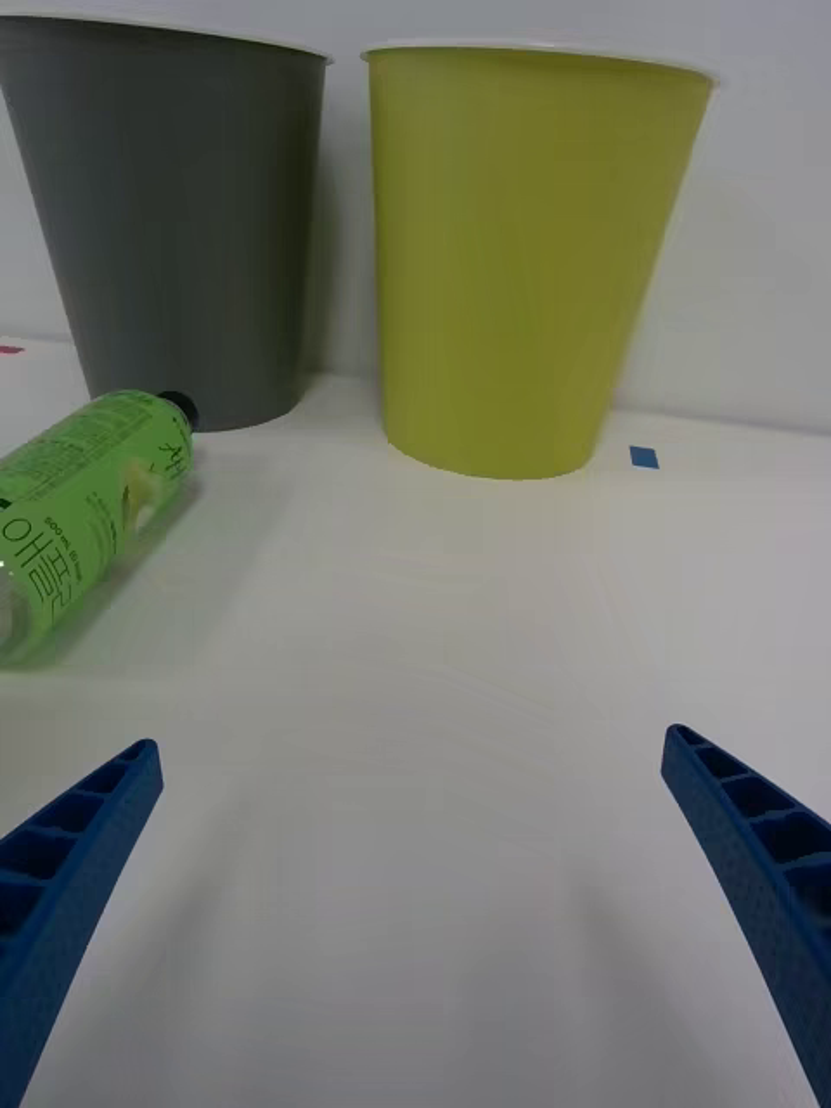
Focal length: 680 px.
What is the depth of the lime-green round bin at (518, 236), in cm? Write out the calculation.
Real span ≈ 22.8 cm
Edges: (527, 476), (539, 48)
Apparent span = √((539 - 527)² + (476 - 48)²) = 428 px
Depth = focal length × real span / apparent span = 680 × 22.8 / 428 = 36.2 cm
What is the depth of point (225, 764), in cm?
23.7
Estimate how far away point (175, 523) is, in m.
0.370
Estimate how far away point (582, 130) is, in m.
0.328
